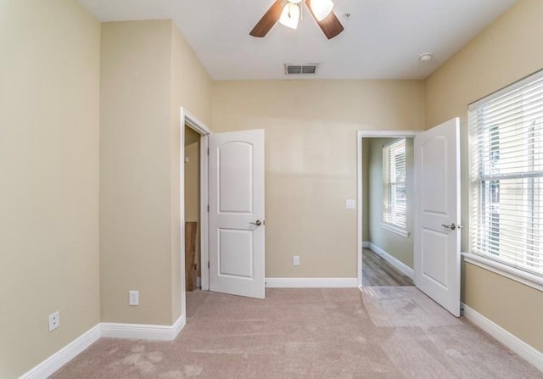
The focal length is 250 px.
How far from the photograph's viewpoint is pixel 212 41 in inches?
97.2

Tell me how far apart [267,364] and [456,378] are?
4.24 feet

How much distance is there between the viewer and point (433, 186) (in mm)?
2844

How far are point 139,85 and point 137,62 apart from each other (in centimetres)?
20

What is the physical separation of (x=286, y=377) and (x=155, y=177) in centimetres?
183

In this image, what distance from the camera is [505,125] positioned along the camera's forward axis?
7.12 ft

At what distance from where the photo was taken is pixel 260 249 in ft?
9.66

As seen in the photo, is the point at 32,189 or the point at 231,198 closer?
the point at 32,189

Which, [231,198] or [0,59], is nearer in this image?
[0,59]

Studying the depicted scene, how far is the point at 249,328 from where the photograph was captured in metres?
2.30

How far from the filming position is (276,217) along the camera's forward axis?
3320mm

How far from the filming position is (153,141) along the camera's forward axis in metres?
2.16

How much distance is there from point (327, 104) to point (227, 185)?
1.68m

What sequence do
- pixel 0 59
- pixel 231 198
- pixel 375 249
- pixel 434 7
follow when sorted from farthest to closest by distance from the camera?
1. pixel 375 249
2. pixel 231 198
3. pixel 434 7
4. pixel 0 59

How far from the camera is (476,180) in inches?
97.9

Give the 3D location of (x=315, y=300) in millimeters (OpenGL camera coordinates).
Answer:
(507, -1289, -2893)

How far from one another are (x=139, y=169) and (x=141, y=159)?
0.27 feet

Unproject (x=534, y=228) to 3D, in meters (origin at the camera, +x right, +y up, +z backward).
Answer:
(2.01, -0.30, -1.91)

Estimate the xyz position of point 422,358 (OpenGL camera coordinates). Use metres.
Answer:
(1.15, -1.28, -1.89)

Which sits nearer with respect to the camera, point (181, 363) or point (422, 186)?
point (181, 363)

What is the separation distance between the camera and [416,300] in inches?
113

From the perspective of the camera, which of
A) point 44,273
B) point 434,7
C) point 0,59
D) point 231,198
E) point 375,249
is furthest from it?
point 375,249

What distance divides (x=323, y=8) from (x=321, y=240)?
2.57 m
